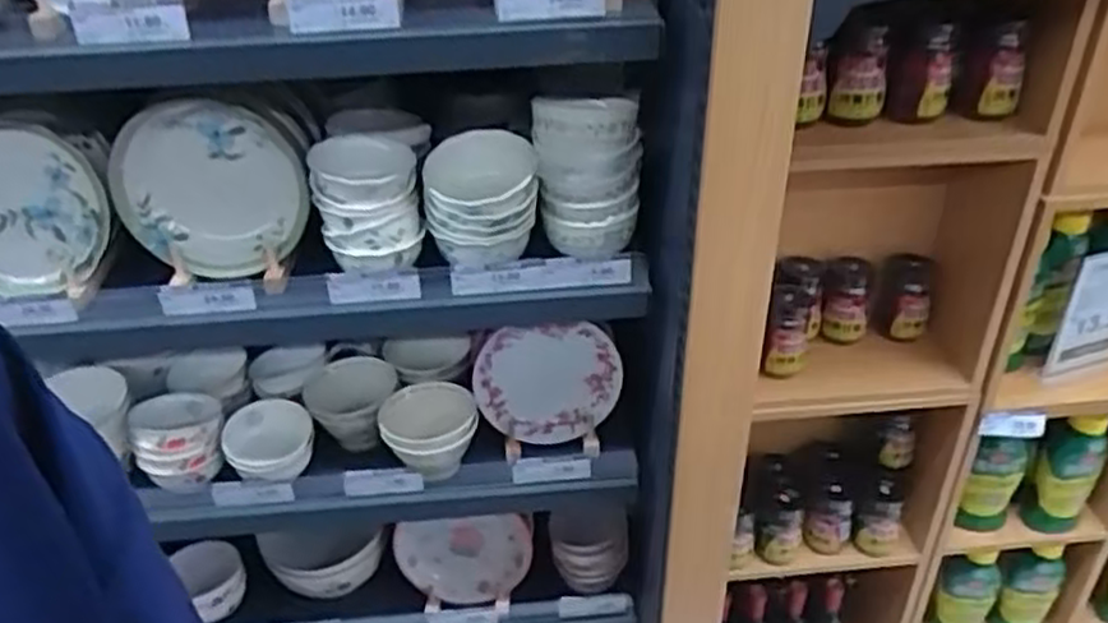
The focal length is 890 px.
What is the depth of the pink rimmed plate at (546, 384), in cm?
125.0
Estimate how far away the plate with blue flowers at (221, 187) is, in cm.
104.2
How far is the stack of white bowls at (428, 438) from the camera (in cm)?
122.0
